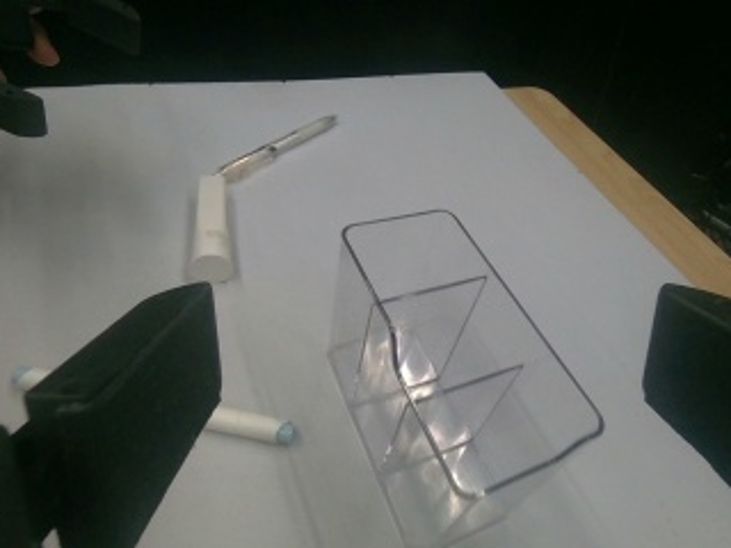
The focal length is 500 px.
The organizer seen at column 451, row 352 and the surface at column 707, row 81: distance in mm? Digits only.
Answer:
1603
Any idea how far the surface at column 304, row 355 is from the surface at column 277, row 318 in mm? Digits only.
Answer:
32
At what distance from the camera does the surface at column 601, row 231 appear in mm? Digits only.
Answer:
429
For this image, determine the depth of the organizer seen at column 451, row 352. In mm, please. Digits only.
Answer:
282
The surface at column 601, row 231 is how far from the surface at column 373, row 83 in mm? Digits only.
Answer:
288
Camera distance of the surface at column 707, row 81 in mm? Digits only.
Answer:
1419
